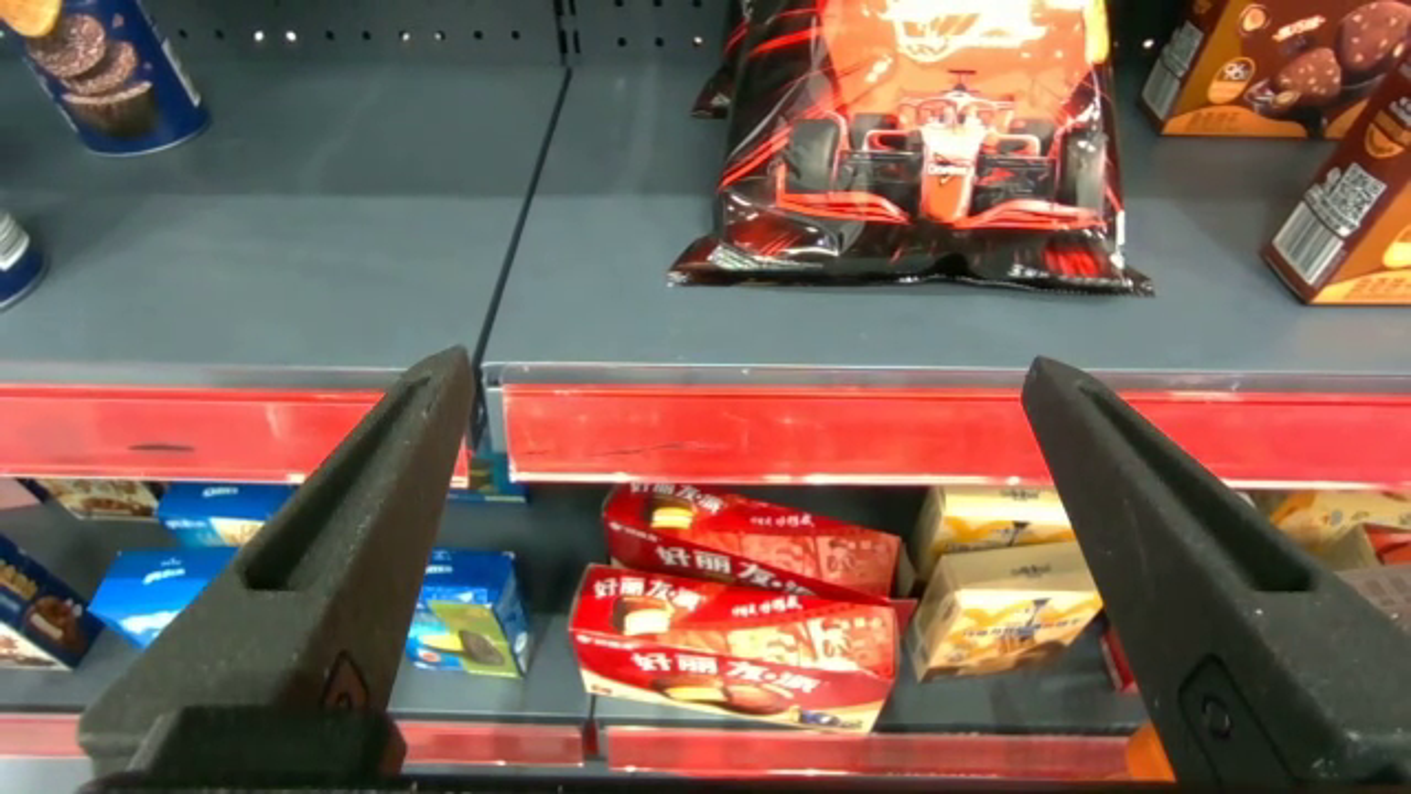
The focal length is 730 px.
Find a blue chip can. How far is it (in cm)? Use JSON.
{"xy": [104, 65], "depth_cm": 36.9}
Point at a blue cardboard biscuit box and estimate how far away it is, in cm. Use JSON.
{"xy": [468, 636], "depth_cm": 55.7}
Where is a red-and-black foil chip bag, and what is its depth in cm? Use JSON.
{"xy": [849, 157], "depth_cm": 31.4}
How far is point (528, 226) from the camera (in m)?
0.350
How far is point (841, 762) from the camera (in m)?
0.581
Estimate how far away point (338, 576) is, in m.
0.076
